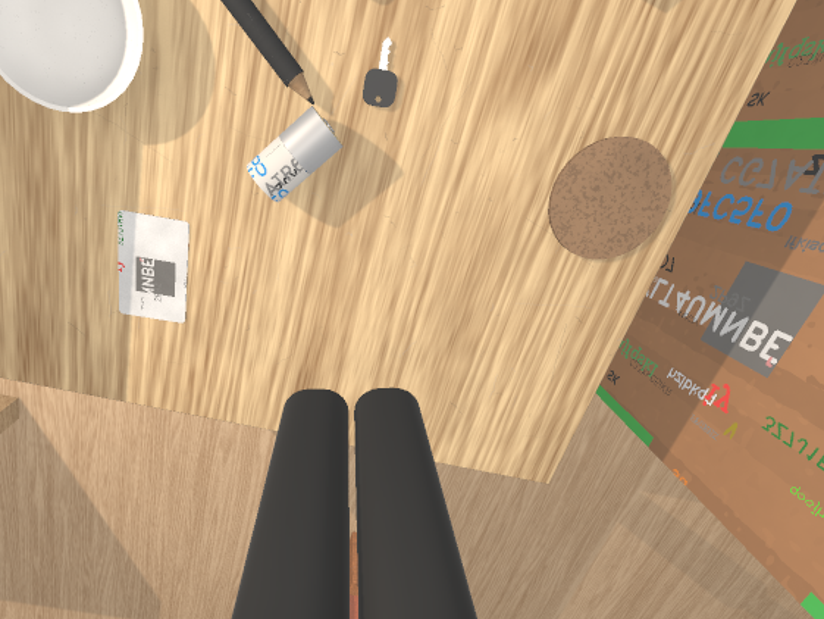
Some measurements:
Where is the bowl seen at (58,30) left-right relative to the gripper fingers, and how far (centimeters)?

left: 19.1

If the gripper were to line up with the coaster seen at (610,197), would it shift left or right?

right

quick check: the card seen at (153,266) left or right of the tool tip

left

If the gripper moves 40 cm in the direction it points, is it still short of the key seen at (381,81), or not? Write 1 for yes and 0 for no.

0

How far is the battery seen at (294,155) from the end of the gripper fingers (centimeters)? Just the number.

24.9

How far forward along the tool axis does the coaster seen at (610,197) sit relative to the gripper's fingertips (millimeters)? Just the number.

271

